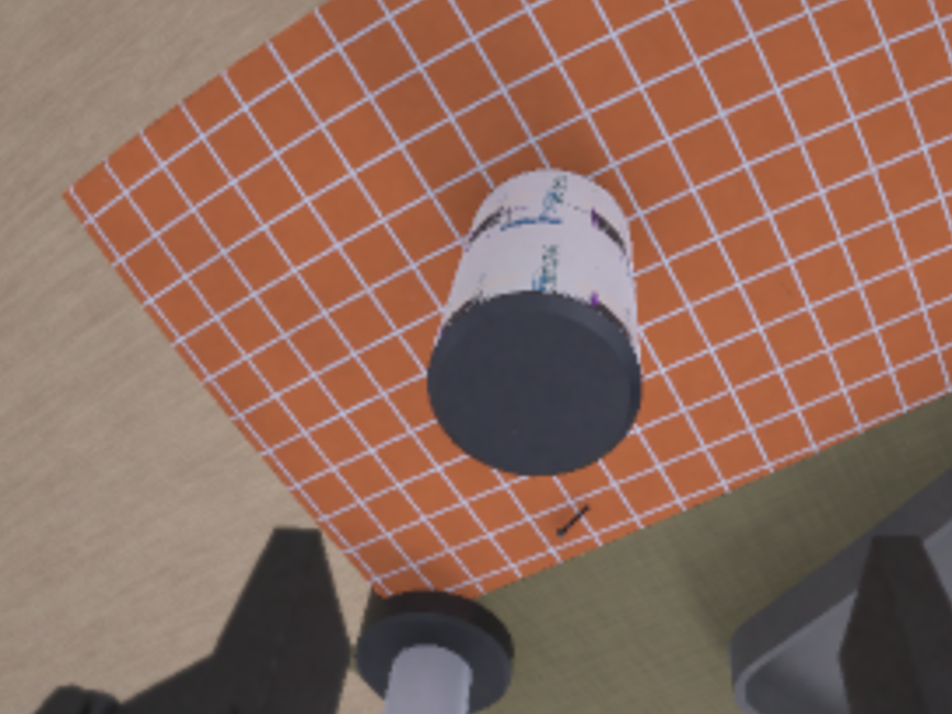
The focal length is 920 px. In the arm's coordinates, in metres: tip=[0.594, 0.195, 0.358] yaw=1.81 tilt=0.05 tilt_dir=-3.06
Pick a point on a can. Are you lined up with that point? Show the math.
Can: pixel (540, 330)
Spot straight below the gripper: (596, 86)
Offset right in the image ≈ -0.016 m
Offset up in the image ≈ -0.044 m
Image right, in the arm's axes = (cos(yaw), sin(yaw)) = (cos(1.81), sin(1.81)) = (-0.237, 0.972)
Image up, in the arm's axes = (-sin(yaw), cos(yaw)) = (-0.972, -0.237)
Move = offset right * image right + offset up * image up = -0.016 * (-0.237, 0.972) + (-0.044) * (-0.972, -0.237) = (0.047, -0.005) m
New position = tip + move = (0.594, 0.195) + (0.047, -0.005) = (0.641, 0.190) m
Distance to move = sqrt(0.047^2 + (-0.005)^2) = 0.047 m
Lined up (within 0.02 m)? 0.047 >= 0.02, so no
